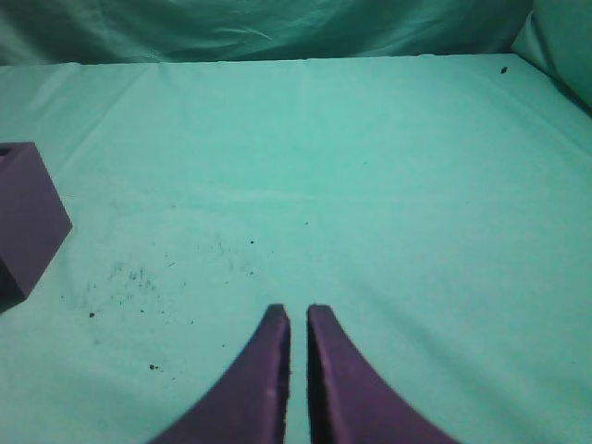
distant one of pixel 104,98, pixel 471,240: Pixel 104,98.
pixel 570,62 distance to camera: 20.4 in.
deeper of pixel 85,418 and pixel 325,354: Pixel 85,418.
pixel 538,147 distance to camera: 17.3 in.
